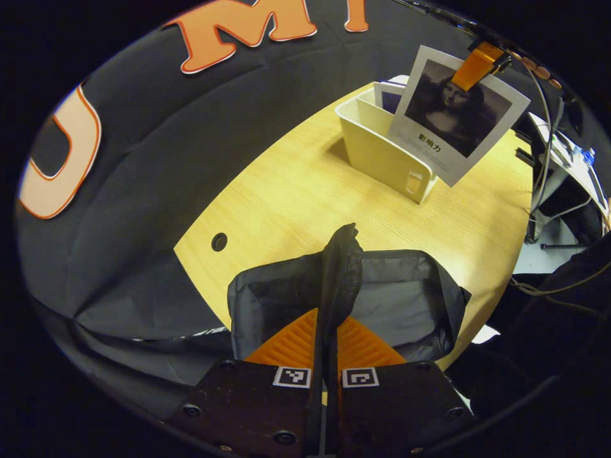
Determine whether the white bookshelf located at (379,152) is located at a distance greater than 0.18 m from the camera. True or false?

true

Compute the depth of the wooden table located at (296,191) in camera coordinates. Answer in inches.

21.9 in

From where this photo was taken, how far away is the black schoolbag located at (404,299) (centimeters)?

36.9 cm

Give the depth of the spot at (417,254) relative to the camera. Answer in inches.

15.0 in

